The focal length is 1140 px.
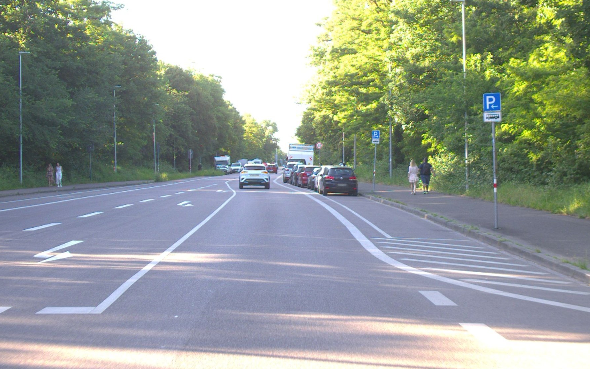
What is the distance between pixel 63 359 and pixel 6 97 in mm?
68583

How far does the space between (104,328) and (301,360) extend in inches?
92.7

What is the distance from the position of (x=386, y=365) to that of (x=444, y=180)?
50.2m

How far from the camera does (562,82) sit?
3888 cm

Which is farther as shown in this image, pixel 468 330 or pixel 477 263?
pixel 477 263

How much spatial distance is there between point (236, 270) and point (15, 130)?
57774 millimetres

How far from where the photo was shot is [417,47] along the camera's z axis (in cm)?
7328

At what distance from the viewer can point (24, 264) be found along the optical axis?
1676 centimetres

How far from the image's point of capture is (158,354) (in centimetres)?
905

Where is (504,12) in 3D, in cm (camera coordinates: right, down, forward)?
(1026, -836, 5552)

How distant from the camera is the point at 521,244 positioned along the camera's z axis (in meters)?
21.8

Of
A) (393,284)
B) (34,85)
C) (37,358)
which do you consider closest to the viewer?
(37,358)

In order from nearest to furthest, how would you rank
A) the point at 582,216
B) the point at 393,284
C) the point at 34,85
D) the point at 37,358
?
the point at 37,358 → the point at 393,284 → the point at 582,216 → the point at 34,85

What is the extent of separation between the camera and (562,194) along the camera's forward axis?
118ft

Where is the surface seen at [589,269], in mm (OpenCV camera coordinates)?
(4302, 1231, 16643)

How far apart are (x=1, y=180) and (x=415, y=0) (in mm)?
26537

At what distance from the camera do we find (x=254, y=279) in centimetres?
1489

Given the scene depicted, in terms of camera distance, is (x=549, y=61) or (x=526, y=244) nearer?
(x=526, y=244)

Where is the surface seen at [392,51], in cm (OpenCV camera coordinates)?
(639, -864, 7455)

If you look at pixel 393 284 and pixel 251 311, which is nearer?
pixel 251 311

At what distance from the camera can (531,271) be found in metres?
17.4

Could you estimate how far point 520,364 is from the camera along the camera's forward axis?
8807 millimetres

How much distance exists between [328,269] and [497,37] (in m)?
40.4
